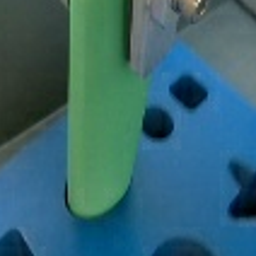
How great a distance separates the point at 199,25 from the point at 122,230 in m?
0.221

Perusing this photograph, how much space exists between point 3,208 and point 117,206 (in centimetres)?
6.5

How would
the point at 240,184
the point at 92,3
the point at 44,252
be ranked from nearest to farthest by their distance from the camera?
1. the point at 92,3
2. the point at 44,252
3. the point at 240,184

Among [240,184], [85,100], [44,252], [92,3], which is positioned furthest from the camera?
[240,184]

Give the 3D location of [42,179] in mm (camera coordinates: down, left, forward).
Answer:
(23, 52, 226)

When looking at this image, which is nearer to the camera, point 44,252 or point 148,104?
point 44,252

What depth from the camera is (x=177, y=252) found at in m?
0.223

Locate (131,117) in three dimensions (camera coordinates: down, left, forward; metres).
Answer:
(-0.004, -0.001, 0.172)

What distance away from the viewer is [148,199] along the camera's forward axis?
22.5 centimetres

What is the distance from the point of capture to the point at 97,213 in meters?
0.215

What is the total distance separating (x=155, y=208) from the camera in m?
0.223

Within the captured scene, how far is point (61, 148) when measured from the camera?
0.238 meters

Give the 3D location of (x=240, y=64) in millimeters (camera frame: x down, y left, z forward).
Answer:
(-46, -105, 361)

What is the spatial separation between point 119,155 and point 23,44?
133 mm

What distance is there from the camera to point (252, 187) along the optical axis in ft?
0.816

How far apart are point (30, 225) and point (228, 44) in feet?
0.804

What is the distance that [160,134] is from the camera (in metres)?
0.269

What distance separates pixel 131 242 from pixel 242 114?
0.347 feet

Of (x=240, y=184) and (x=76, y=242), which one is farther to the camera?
(x=240, y=184)

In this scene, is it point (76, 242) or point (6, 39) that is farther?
point (6, 39)

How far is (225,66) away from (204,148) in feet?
0.427

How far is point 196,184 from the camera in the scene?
233 millimetres

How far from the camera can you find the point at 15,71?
0.283 meters
